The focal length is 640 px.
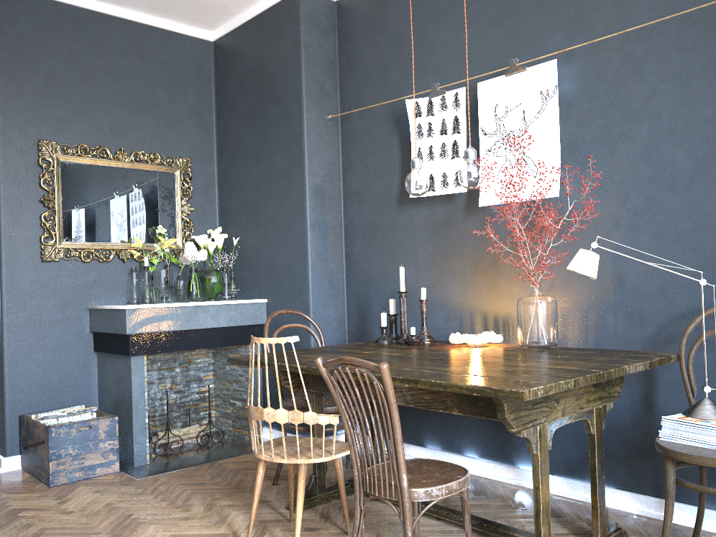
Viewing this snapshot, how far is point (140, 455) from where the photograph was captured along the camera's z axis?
3809 millimetres

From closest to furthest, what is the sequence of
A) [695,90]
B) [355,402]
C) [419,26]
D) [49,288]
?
[355,402] < [695,90] < [419,26] < [49,288]

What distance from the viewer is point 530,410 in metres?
2.11

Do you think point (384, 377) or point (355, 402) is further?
point (355, 402)

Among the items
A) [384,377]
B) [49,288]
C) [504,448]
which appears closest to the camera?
[384,377]

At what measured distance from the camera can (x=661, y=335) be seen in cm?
273

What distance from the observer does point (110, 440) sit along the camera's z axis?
3655 millimetres

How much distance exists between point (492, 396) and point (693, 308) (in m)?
1.27

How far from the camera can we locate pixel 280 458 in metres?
2.47

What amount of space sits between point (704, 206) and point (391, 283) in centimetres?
182

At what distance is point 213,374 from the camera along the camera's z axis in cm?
472

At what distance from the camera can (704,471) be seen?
7.82 ft

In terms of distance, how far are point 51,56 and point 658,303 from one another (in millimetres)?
3840

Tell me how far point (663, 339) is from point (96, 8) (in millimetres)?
4003

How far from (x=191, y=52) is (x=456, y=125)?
7.82ft

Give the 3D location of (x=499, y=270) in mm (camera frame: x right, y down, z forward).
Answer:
(740, 11, 3339)

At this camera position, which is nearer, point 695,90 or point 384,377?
point 384,377

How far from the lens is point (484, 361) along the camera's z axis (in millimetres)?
2489

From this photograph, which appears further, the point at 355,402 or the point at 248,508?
the point at 248,508

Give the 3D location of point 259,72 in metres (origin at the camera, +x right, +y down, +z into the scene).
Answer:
(-0.68, -1.36, 4.44)

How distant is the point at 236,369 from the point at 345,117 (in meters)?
1.90

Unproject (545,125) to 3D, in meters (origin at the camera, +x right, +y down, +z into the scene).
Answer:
(0.89, -0.68, 3.03)

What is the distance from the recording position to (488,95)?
3.27 m
